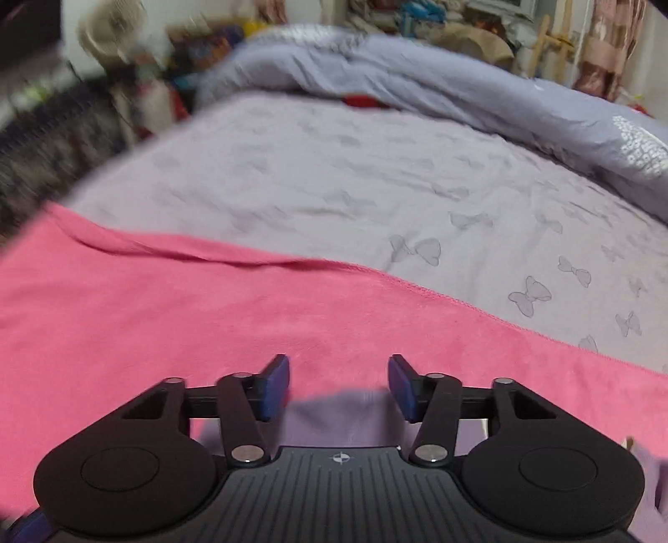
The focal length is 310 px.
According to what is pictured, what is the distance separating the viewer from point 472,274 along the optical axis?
10.60 inches

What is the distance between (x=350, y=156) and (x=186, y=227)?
242 mm

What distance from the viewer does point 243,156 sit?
1.252 feet

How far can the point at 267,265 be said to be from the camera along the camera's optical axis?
9.65 inches

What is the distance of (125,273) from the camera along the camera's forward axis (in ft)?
0.73

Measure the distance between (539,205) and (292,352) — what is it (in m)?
0.41

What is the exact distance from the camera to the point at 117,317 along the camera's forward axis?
19.3cm

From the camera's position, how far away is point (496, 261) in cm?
28.7

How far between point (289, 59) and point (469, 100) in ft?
1.31

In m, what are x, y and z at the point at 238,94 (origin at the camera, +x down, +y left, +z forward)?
(-0.455, 0.239, 0.600)

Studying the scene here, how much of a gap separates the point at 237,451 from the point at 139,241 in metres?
0.26

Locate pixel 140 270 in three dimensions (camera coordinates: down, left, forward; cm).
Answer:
(-1.7, 17.1, 22.8)

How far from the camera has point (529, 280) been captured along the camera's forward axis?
275 mm

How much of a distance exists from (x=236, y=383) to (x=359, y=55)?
0.71 meters

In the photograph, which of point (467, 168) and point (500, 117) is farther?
point (500, 117)

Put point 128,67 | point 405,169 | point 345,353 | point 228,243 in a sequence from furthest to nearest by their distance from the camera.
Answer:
point 128,67 → point 405,169 → point 228,243 → point 345,353

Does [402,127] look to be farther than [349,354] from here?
Yes

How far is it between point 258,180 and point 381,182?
14.6cm

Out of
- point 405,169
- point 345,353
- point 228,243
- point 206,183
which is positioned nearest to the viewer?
point 345,353

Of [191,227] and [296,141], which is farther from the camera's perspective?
[296,141]

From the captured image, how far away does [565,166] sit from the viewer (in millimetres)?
534

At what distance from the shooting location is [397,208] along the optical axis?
0.33m

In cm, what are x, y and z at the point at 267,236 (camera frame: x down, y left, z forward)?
(-4.7, 6.4, 27.0)
